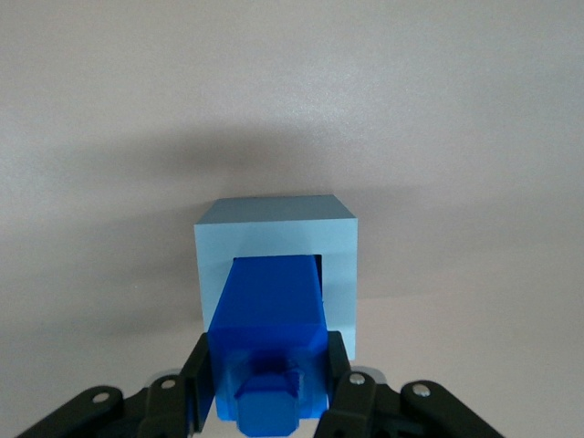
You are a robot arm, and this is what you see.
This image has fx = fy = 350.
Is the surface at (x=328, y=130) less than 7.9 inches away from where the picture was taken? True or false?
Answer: false
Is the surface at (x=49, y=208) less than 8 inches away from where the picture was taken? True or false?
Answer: false
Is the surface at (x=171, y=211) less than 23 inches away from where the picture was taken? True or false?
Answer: true
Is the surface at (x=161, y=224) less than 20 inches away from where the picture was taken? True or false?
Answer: true
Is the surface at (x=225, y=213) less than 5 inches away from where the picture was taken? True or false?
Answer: false
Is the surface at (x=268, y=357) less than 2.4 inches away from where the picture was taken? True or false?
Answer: false
